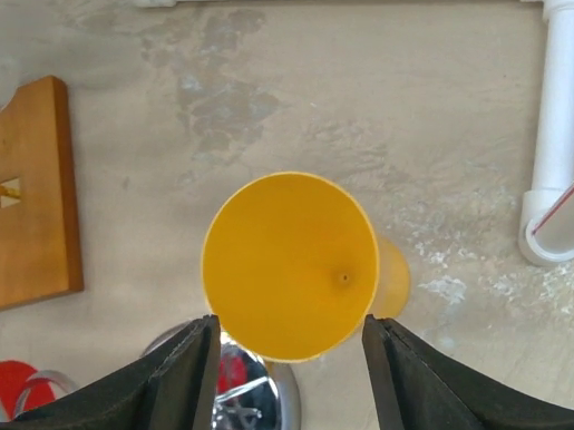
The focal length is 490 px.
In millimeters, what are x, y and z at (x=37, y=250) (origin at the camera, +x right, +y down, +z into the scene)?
(-225, 32, 440)

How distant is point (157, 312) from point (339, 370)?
0.163m

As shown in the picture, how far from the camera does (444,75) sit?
0.371 m

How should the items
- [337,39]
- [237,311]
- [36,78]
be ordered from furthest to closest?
[36,78] > [337,39] > [237,311]

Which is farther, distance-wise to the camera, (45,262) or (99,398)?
(45,262)

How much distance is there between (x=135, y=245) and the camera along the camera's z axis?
0.433m

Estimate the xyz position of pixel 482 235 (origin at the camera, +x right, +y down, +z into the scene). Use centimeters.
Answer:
(13.9, 1.5, 34.1)

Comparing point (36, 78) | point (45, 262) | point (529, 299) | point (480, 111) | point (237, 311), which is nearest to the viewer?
point (237, 311)

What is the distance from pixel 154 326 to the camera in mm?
412

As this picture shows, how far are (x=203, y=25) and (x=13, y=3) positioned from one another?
0.245 m

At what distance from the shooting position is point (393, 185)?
14.48 inches

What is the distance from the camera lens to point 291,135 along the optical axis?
40.3 centimetres

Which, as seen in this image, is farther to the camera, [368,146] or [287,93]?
[287,93]

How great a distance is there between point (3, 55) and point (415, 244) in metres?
0.307

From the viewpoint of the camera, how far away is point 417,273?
35.0 cm

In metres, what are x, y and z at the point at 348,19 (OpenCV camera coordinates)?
(0.051, -0.163, 0.405)

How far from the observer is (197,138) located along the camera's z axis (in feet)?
1.416

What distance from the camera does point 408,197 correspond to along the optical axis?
1.189ft

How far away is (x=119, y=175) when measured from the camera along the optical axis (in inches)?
17.76

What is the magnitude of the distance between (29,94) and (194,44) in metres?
0.171

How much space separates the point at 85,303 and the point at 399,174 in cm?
29.9

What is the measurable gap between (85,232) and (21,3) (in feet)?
0.911
